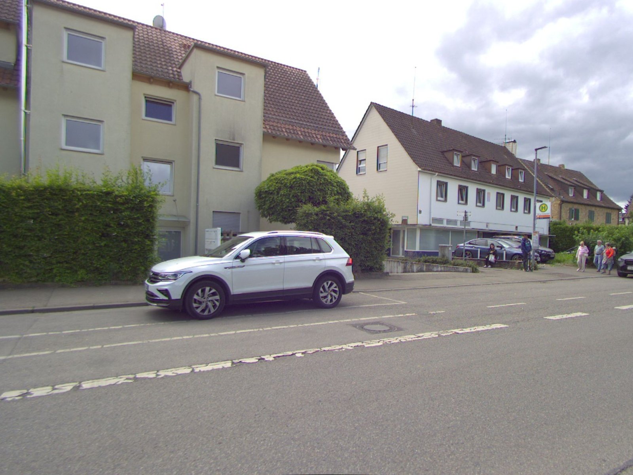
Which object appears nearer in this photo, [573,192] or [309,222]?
[309,222]

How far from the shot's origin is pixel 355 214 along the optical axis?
1442cm

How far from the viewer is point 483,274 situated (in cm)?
1645

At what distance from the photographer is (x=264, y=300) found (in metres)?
9.07

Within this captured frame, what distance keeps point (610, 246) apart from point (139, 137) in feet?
76.7

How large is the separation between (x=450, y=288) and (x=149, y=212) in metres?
9.11

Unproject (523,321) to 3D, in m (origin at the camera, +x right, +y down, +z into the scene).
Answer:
(3.93, 1.52, 7.22)

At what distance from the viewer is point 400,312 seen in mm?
7909

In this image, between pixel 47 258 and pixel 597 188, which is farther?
pixel 597 188

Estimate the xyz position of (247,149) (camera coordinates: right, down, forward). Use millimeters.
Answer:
(-2854, -3541, 16454)

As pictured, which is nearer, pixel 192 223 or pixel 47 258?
pixel 47 258

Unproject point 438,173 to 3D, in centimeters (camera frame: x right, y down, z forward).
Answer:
(902, -452, 2854)

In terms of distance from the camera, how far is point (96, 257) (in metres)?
10.3

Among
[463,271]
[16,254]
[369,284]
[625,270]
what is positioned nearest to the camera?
[16,254]

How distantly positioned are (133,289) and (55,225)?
2.50 meters

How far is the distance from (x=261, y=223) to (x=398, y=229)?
1382 cm

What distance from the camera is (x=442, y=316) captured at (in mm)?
7717

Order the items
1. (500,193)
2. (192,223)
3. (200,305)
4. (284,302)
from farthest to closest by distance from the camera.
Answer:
(500,193) → (192,223) → (284,302) → (200,305)

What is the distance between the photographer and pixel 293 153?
1864 cm

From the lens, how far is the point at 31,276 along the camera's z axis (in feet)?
31.9

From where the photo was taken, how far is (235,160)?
16.3m

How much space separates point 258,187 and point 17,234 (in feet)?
23.7

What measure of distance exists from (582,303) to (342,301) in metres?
6.12
